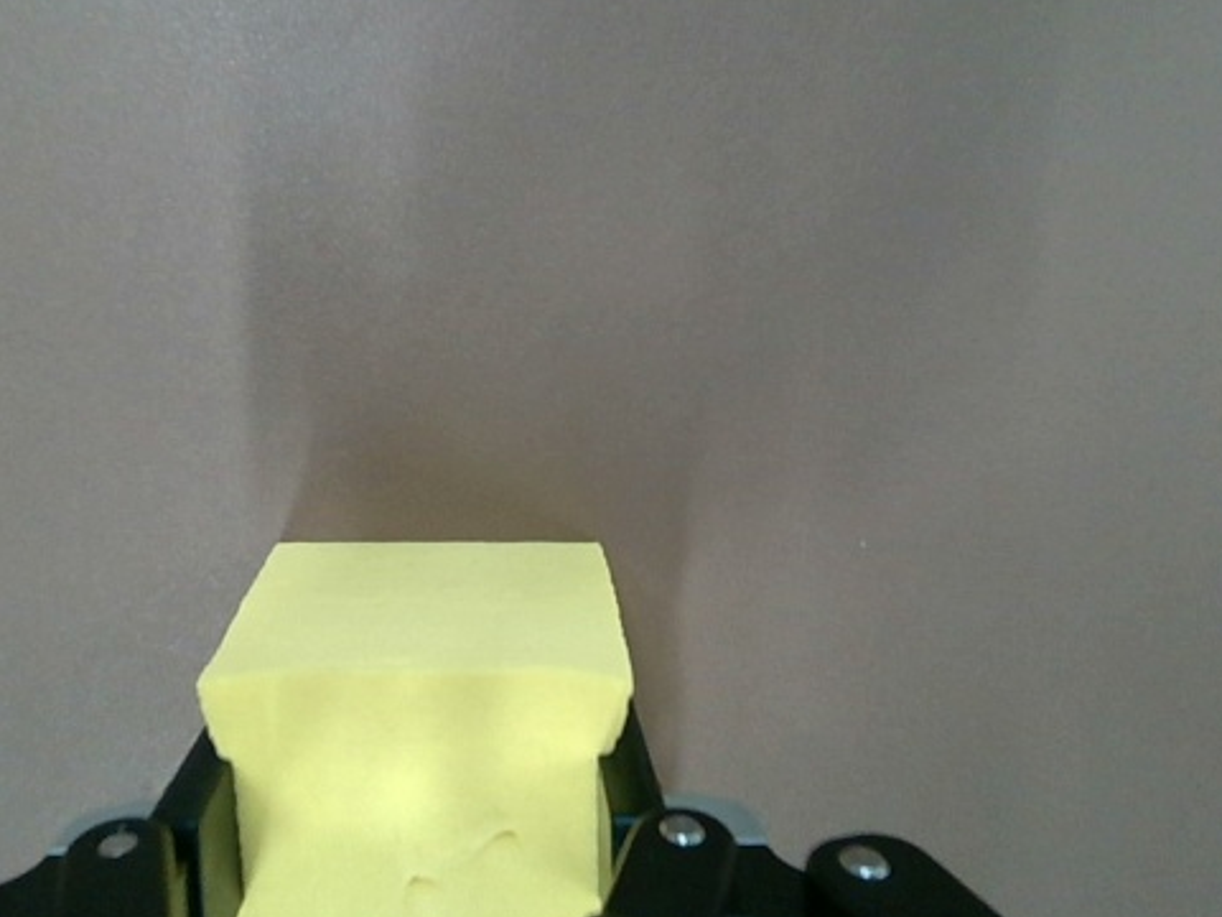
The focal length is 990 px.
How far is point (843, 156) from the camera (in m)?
0.179
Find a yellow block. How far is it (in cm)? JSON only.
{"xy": [413, 704], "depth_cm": 13.0}
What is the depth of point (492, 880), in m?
0.131
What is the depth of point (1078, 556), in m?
0.189
